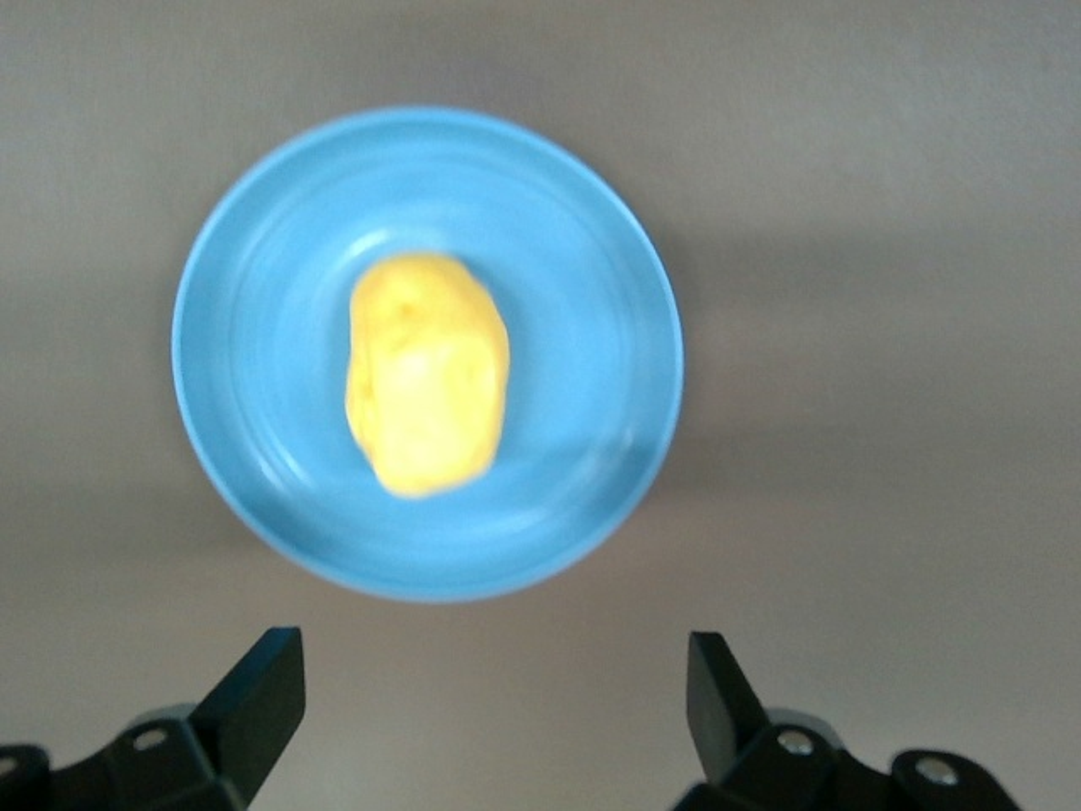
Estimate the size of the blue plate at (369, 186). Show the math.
Physical span ~ 19.7 cm
Edges: (173, 354), (681, 354)
Span in pixels = 681 - 173 = 508 px
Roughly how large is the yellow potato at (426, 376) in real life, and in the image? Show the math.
Physical span ~ 8.9 cm
Edges: (421, 495), (433, 253)
Span in pixels = sqrt((433 - 421)**2 + (495 - 253)**2) = 242 px
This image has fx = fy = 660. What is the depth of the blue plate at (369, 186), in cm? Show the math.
Depth = focal length * physical span / span in pixels = 660 * 19.7 / 508 = 25.6 cm
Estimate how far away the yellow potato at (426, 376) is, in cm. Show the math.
Depth = focal length * physical span / span in pixels = 660 * 8.9 / 242 = 24.3 cm
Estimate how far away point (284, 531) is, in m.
0.277
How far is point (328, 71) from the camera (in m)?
0.242
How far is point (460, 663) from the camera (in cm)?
32.3
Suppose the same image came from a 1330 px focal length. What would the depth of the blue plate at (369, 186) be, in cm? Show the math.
Depth = focal length * physical span / span in pixels = 1330 * 19.7 / 508 = 51.6 cm
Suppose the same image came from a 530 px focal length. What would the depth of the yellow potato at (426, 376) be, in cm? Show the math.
Depth = focal length * physical span / span in pixels = 530 * 8.9 / 242 = 19.5 cm
